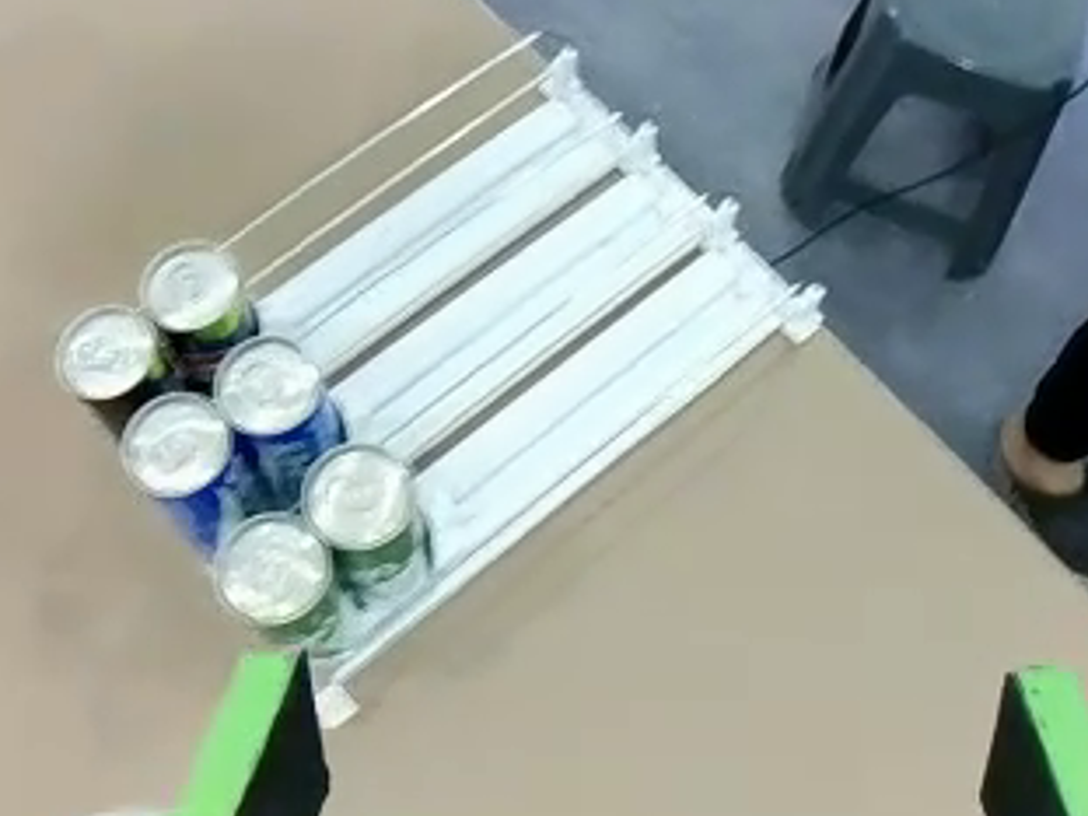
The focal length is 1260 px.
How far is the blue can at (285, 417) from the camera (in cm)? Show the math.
Real span ≈ 4.9 cm
Endpoints: (236, 441), (328, 398)
Span in the image = √((328 − 236)² + (441 − 398)²) = 102 px
Distance from the camera = focal length × real span / span in the image = 1260 × 4.9 / 102 = 60.5 cm
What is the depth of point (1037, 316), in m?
1.823
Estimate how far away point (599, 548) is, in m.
0.707
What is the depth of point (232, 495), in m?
0.596
